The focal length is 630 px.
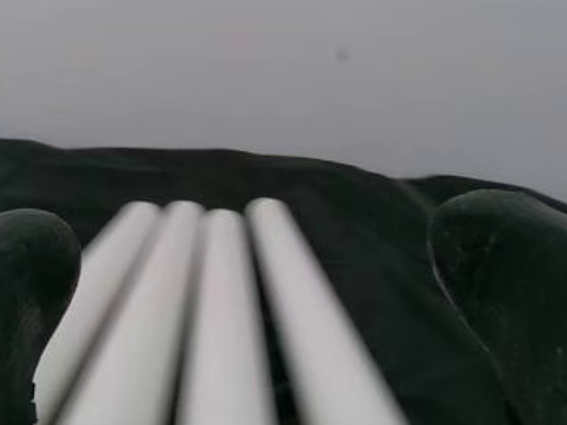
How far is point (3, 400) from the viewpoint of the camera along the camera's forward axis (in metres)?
0.072

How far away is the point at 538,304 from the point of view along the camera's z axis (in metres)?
0.081

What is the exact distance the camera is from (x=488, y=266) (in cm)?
9.2

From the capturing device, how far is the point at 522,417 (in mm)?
87

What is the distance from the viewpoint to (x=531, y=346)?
8.2cm
